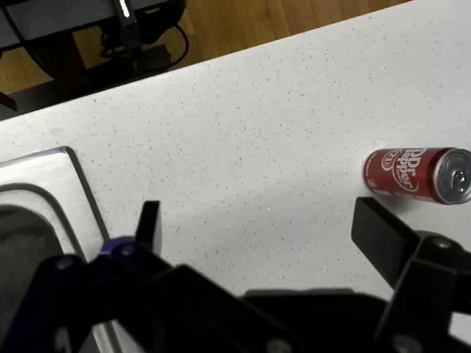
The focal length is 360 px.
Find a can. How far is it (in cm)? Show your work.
Pixel: (405, 175)
Endpoints: (422, 147), (422, 200)
Size in pixels = 200 - 147 = 53 px
Actual size ≈ 5.6 cm
Distance = focal length * actual size / size in pixels = 360 * 5.6 / 53 = 38.0 cm
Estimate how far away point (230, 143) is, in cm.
41.4
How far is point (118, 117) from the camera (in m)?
0.388
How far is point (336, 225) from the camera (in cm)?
44.8
